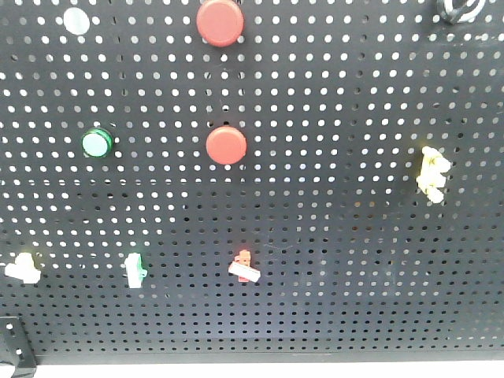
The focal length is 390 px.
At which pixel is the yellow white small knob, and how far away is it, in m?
(24, 268), 0.449 m
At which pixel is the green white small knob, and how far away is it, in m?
(136, 272), 0.444 m
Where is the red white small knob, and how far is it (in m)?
(241, 267), 0.448 m
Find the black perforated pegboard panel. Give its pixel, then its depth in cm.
(181, 180), 41.0 cm
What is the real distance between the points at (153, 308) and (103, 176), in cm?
18.9
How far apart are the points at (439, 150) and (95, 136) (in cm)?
34.8
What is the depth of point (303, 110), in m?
0.380
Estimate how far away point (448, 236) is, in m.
0.450
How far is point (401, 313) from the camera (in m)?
0.498
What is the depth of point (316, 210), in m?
0.431
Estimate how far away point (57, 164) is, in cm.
40.4
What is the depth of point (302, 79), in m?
0.368
